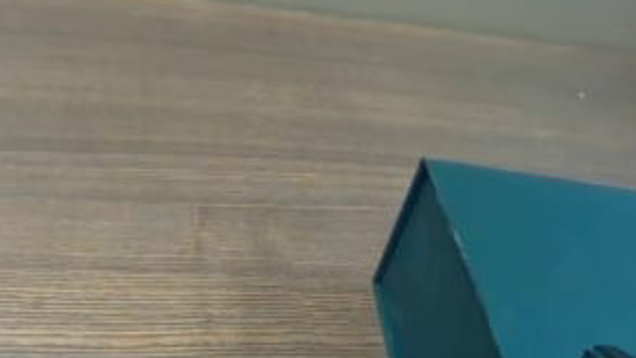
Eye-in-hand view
Compute the depth of point (16,352) in camera coordinates. Use centimetres. Answer: 28.6 cm
Compute the depth of point (248,299) in camera coordinates. Use centimetres. Answer: 34.4 cm
Compute the depth of point (569,332) in camera coordinates. Use centimetres. Answer: 25.9 cm
